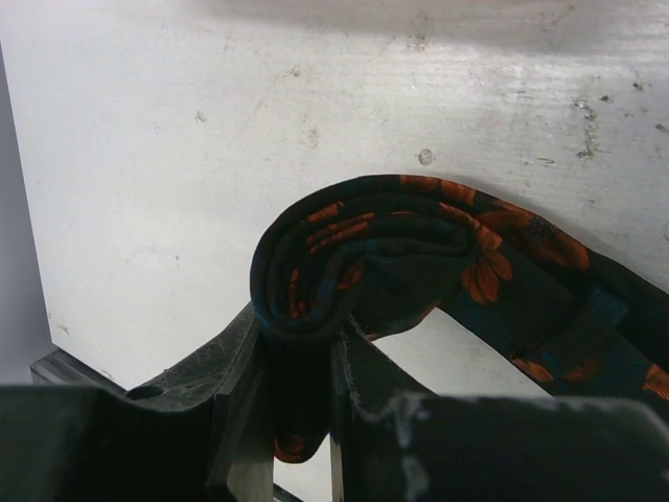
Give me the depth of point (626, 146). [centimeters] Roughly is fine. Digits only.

16

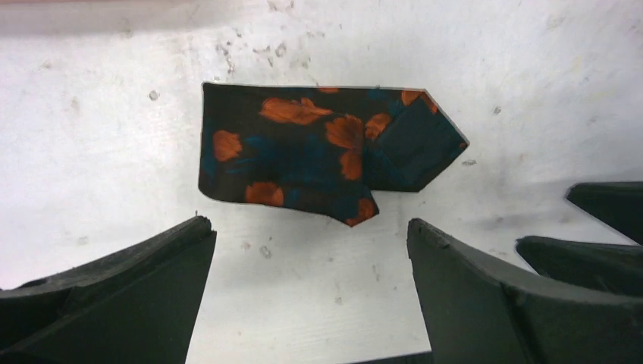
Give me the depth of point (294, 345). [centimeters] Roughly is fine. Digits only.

27

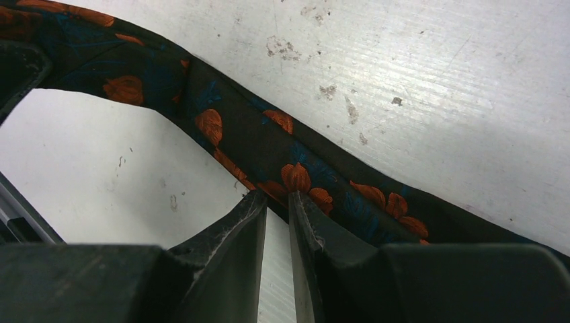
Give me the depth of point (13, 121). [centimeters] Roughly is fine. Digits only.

30

